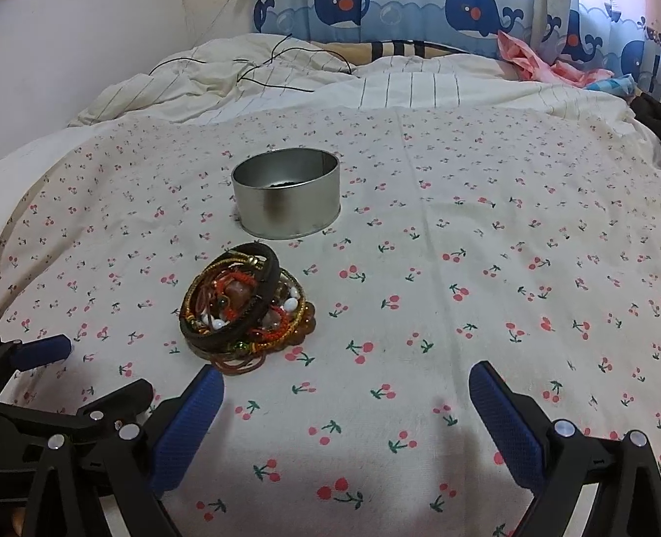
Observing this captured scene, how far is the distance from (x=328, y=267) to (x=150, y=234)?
0.21 meters

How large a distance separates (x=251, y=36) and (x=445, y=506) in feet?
4.19

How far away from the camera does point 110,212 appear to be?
0.35 meters

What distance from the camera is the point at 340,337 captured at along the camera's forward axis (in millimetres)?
176

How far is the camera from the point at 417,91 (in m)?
0.59

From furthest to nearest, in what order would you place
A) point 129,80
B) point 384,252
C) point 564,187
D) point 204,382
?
point 129,80
point 564,187
point 384,252
point 204,382

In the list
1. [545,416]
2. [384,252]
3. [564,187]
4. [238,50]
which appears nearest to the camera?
[545,416]

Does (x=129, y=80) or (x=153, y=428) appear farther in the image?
(x=129, y=80)

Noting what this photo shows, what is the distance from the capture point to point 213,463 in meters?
0.11

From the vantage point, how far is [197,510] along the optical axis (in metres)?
0.09

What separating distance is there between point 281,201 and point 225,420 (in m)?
0.17

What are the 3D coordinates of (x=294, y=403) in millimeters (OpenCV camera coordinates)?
(-18, 66, 137)

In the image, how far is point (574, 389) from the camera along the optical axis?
0.370 feet

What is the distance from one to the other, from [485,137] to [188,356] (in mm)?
473

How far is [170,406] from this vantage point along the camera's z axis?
0.08m

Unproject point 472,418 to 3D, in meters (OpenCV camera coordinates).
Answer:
(0.066, 0.070, 0.118)

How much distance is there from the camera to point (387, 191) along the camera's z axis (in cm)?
29.2

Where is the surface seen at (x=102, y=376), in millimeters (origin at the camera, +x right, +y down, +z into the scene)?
(-150, 67, 146)

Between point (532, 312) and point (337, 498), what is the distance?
155 mm

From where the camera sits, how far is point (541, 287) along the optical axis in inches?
7.22

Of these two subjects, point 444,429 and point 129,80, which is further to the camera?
point 129,80

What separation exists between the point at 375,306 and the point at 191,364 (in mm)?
123

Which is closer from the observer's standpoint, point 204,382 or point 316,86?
point 204,382
